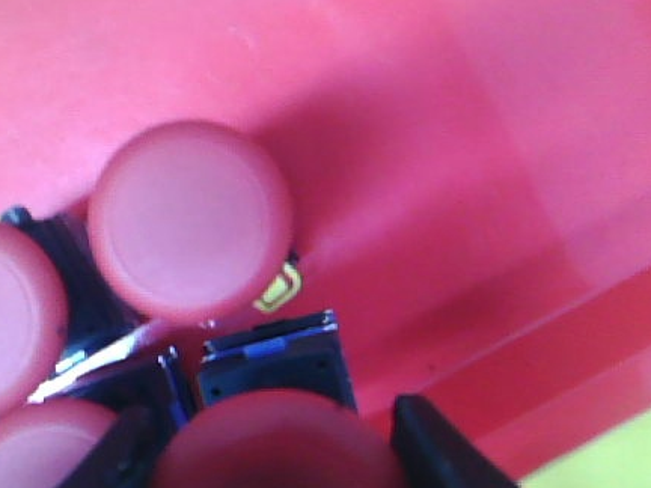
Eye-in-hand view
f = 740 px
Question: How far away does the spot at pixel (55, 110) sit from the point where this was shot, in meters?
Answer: 0.208 meters or so.

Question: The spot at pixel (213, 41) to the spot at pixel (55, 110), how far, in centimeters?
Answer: It's about 4.9 centimeters.

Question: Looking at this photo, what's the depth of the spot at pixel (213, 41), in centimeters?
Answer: 21.1 centimeters from the camera.

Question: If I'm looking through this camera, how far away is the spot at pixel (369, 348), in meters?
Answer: Estimated at 0.213 meters.

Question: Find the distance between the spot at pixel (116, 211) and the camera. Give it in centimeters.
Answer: The spot at pixel (116, 211) sits about 13.4 centimeters away.

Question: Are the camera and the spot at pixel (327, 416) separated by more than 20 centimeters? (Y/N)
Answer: N

